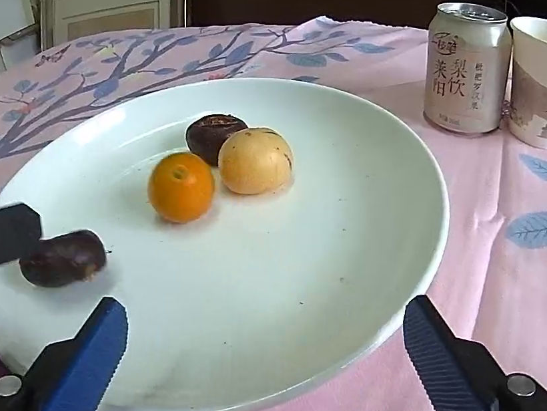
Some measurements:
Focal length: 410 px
A gripper closing on the round orange-yellow fruit near column 181, row 181 needs an opening of about 4 cm.
The round orange-yellow fruit near column 181, row 181 has a depth from the camera of 21 cm.
Along the camera's viewing axis, the can near column 469, row 43 is 24 cm out.
